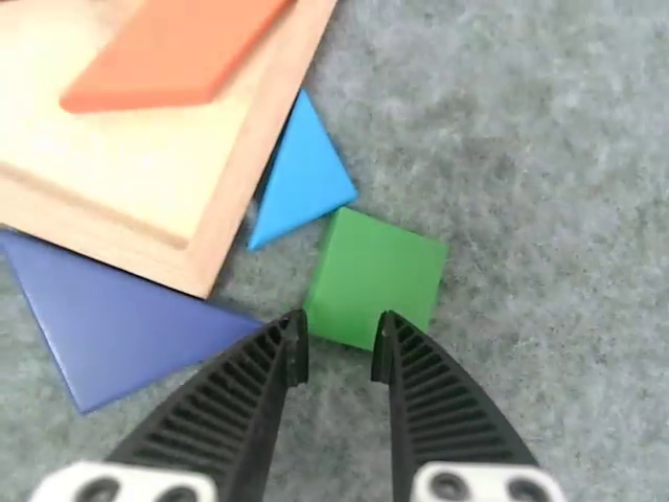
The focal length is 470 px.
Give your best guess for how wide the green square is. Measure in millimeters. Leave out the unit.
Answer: 35
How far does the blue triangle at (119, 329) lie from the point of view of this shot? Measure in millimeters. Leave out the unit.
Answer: 116
